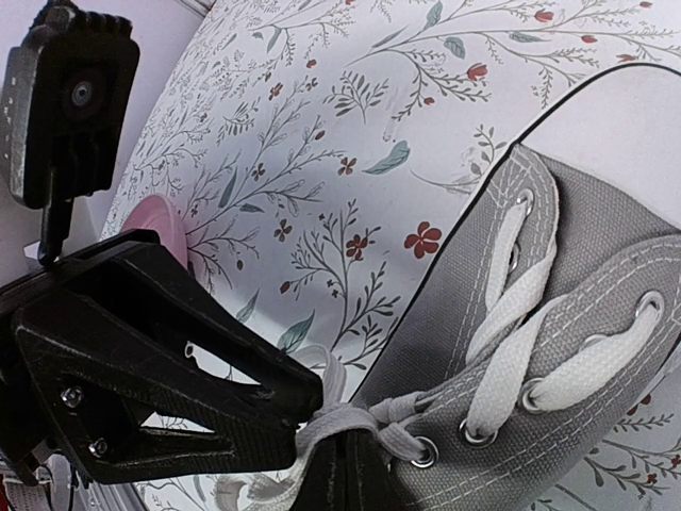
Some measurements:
* **distance camera to point <532, 51> (meters):** 0.143
* **distance camera to point <173, 194> (meters):** 0.343
* **distance camera to point <429, 306> (meters):** 0.114
* **distance camera to point <94, 374> (meters):** 0.071
